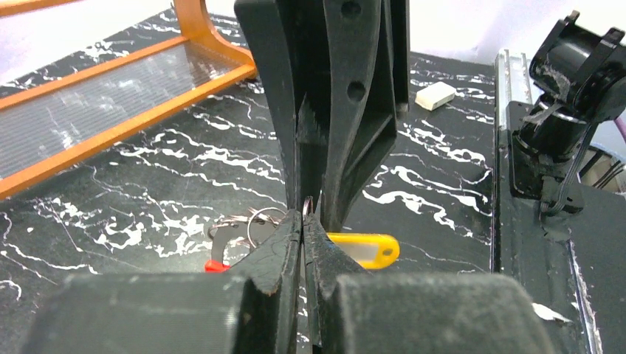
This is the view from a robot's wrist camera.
What's the range from the camera to the point at column 150, row 105, in centimetres? Answer in JSON.
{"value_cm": 43.8}
Is the point at column 122, row 20 nearer to the camera than the point at column 356, row 86, or the other way round? Answer in JSON.
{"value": "point at column 356, row 86"}
Depth to the point at column 253, row 158, please. (Unit: centimetres) Answer in JSON.
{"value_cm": 38.1}
camera to the point at column 221, row 153 distance pls
(Unit: centimetres) Answer in JSON.
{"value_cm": 38.5}
Depth to the point at column 60, row 25, please. (Unit: centimetres) Answer in JSON.
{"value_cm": 56.2}
